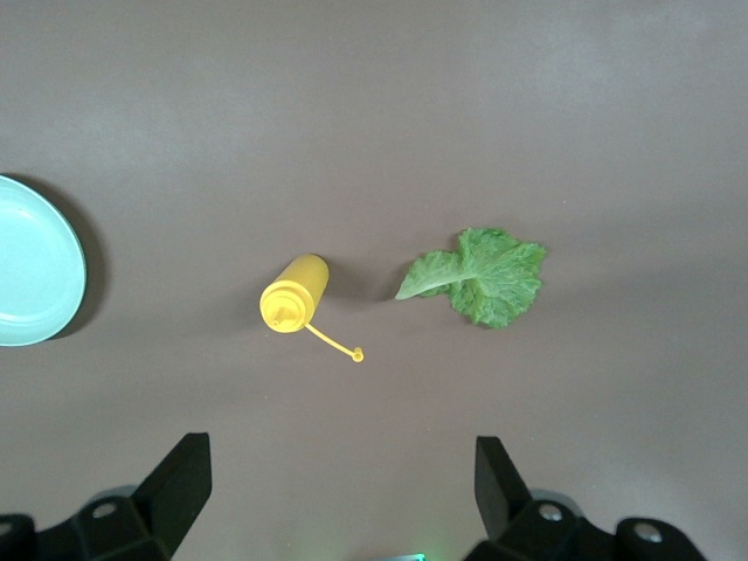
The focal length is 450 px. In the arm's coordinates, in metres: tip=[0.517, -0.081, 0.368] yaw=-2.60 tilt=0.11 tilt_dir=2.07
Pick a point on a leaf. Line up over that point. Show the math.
Leaf: at (485, 276)
Where the gripper would land: (365, 262)
Offset right in the picture ~ 0.136 m
Offset up in the picture ~ -0.013 m
Picture right, in the arm's axes = (cos(yaw), sin(yaw)) = (cos(-2.60), sin(-2.60)) = (-0.857, -0.516)
Picture up, in the arm's axes = (-sin(yaw), cos(yaw)) = (0.516, -0.857)
Move = offset right * picture right + offset up * picture up = 0.136 * (-0.857, -0.516) + (-0.013) * (0.516, -0.857) = (-0.123, -0.059) m
Goal = tip + move = (0.517, -0.081) + (-0.123, -0.059) = (0.394, -0.140) m
Length of the move = sqrt((-0.123)**2 + (-0.059)**2) = 0.136 m
Lined up to begin with (within 0.02 m)? 0.136 >= 0.02, so no
